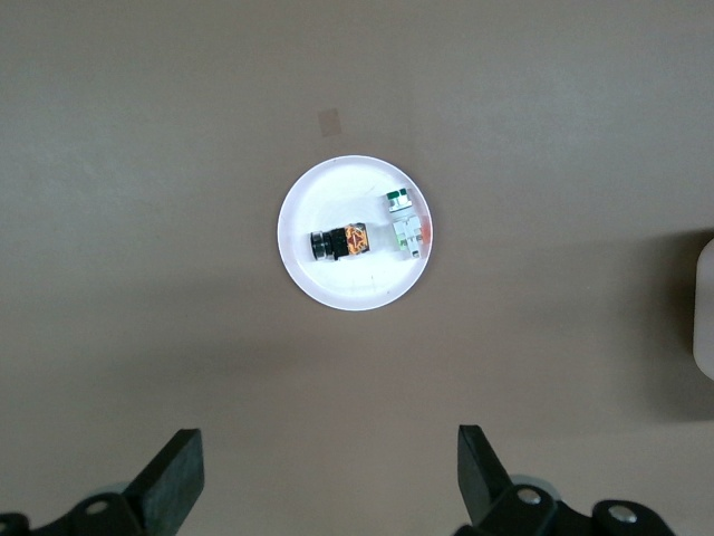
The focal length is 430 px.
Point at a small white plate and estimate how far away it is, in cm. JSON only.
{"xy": [335, 190], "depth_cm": 52.0}
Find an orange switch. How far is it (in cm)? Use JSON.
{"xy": [340, 241], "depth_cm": 50.7}
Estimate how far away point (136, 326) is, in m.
0.553
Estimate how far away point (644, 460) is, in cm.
58.3
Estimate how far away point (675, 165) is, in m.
0.514
